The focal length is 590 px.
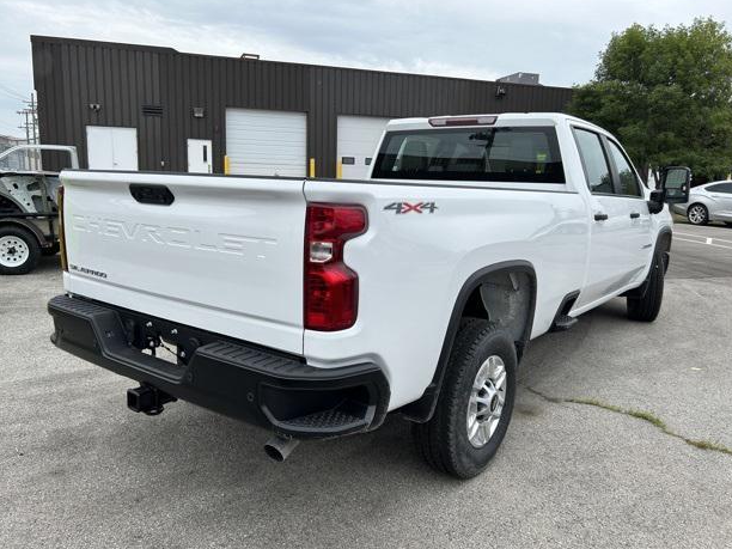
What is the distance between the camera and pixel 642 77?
23003 millimetres

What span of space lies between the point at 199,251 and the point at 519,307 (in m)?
1.92

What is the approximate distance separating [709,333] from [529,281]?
3638mm

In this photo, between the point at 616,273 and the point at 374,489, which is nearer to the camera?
the point at 374,489

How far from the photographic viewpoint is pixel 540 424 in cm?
362

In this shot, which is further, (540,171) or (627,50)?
(627,50)

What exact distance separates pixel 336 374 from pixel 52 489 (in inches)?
66.5

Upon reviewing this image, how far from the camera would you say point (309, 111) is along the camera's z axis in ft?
70.4

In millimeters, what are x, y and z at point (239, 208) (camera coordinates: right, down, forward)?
(-481, -251, 2235)

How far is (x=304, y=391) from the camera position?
6.77ft

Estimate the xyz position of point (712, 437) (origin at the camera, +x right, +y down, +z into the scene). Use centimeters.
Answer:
(205, 96, 351)

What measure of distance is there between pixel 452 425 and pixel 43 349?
3699 mm

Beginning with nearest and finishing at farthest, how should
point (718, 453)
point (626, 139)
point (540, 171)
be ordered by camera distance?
point (718, 453), point (540, 171), point (626, 139)

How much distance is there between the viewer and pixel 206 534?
8.12 ft

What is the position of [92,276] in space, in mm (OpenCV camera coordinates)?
(-1369, 12, 2936)

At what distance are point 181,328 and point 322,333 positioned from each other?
0.78m

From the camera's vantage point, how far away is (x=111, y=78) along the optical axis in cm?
1921

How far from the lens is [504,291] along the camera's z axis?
3.39 m

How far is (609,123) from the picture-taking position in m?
23.7

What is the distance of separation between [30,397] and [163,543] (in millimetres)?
1986

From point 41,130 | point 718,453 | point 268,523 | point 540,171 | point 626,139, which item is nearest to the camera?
point 268,523

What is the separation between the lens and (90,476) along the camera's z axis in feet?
9.51

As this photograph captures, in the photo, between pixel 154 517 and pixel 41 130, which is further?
pixel 41 130
